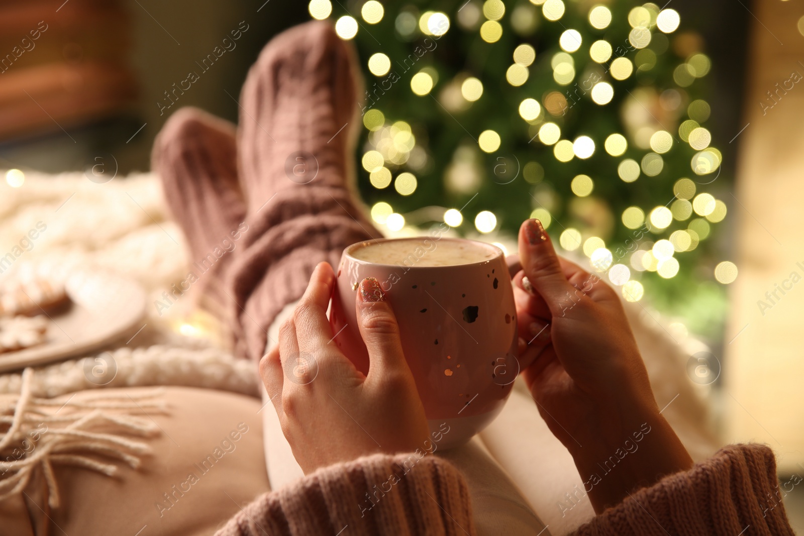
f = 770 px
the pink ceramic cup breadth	101 millimetres
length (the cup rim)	80 millimetres
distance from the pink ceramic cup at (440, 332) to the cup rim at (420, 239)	62 millimetres
